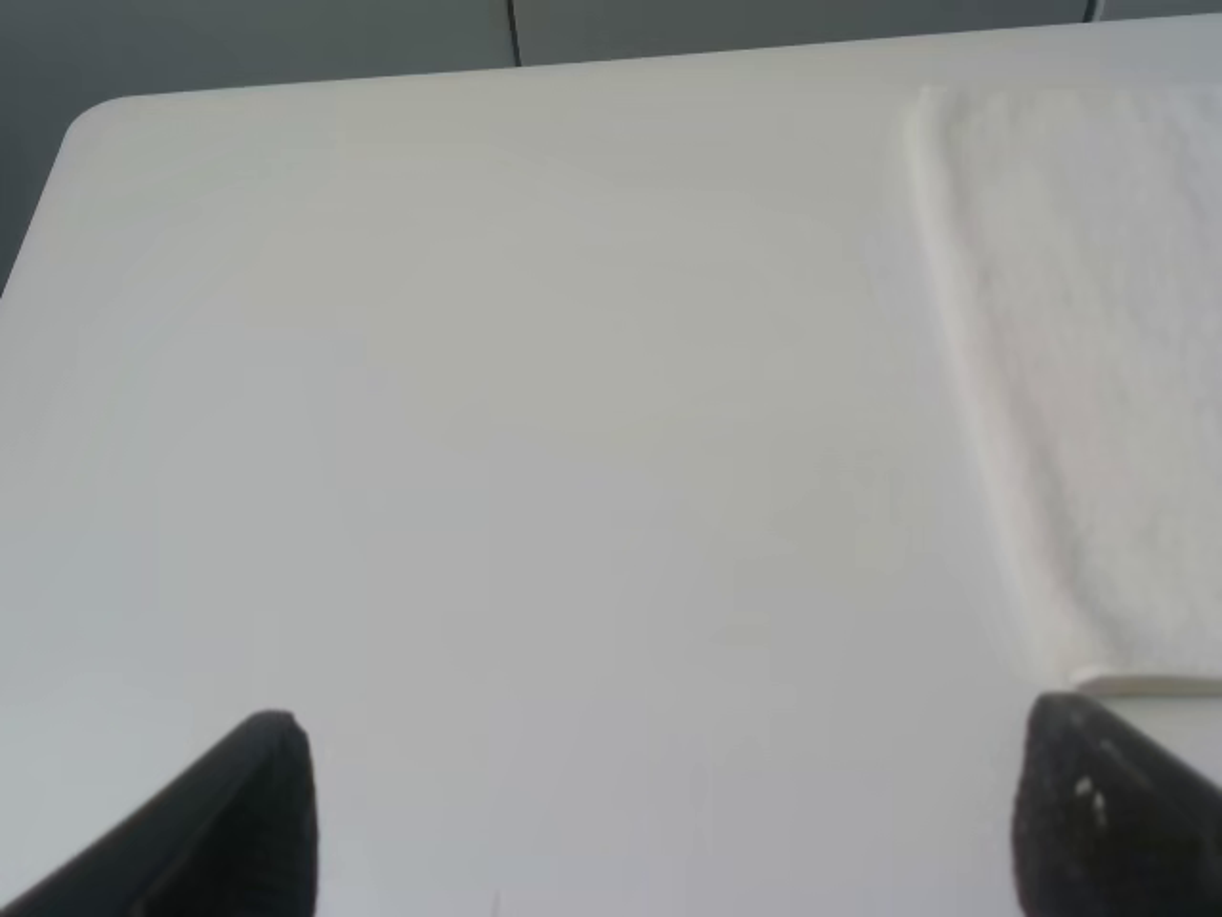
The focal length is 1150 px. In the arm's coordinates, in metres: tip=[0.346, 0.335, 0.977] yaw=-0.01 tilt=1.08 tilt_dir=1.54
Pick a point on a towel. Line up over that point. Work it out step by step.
Towel: at (1089, 383)
Going straight down, the gripper lands: below the picture
Error right in the picture: about 0.198 m
Error up in the picture: about 0.267 m
Picture right, in the arm's axes = (cos(yaw), sin(yaw)) = (cos(-0.01), sin(-0.01)) = (1.000, -0.010)
Picture up, in the arm's axes = (-sin(yaw), cos(yaw)) = (0.010, 1.000)
Move = error right * picture right + error up * picture up = 0.198 * (1.000, -0.010) + 0.267 * (0.010, 1.000) = (0.201, 0.265) m
New position = tip + move = (0.346, 0.335) + (0.201, 0.265) = (0.547, 0.600) m
Distance to move = sqrt(0.201^2 + 0.265^2) = 0.333 m
Lined up before moving (within 0.02 m)? 0.333 >= 0.02, so no
